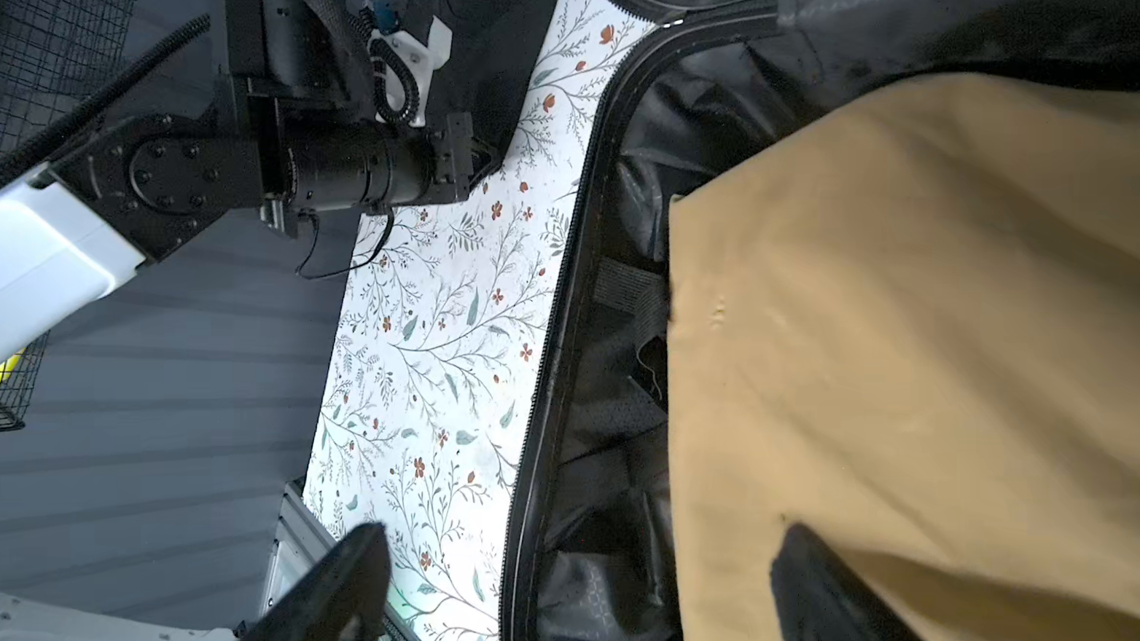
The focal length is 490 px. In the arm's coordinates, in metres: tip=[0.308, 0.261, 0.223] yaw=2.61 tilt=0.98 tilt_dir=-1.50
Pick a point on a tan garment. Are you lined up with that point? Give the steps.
Tan garment: pixel (1005, 376)
Where the gripper would land if lowered vertically: (812, 480)
Error right in the image ≈ 0.070 m
Error up in the image ≈ 0.035 m
Image right, in the arm's axes = (cos(yaw), sin(yaw)) = (cos(2.61), sin(2.61)) = (-0.862, 0.507)
Image up, in the arm's axes = (-sin(yaw), cos(yaw)) = (-0.507, -0.862)
Move = error right × image right + error up × image up = 0.070 × (-0.862, 0.507) + 0.035 × (-0.507, -0.862) = (-0.078, 0.005) m
New position = tip + move = (0.308, 0.261) + (-0.078, 0.005) = (0.230, 0.266) m
Distance to move = √((-0.078)² + 0.005²) = 0.078 m
Lined up (within 0.02 m)? 0.078 ≥ 0.02, so no
